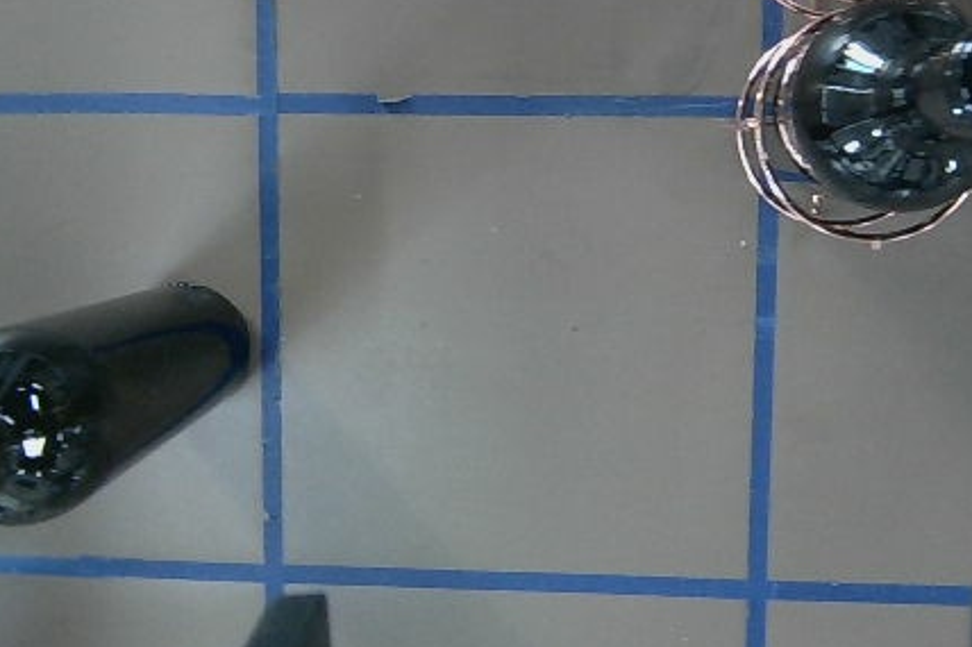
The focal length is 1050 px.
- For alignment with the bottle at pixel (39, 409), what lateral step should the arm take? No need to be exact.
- Left: 0.19 metres.
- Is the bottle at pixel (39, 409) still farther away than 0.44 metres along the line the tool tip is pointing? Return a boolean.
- False
